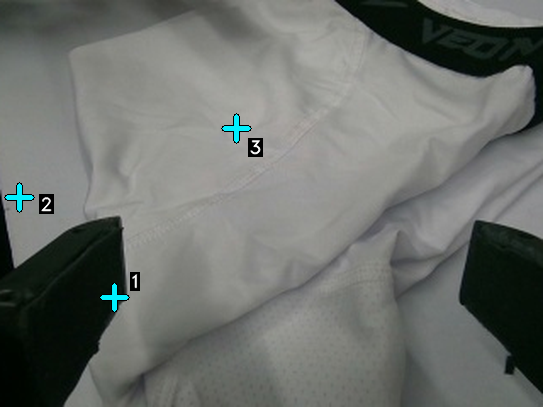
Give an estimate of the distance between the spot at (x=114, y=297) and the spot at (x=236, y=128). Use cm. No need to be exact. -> Around 12 cm
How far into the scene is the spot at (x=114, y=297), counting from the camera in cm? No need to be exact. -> Around 8 cm
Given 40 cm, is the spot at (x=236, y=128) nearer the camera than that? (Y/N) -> Y
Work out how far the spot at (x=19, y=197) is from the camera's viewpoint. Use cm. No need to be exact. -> Around 17 cm
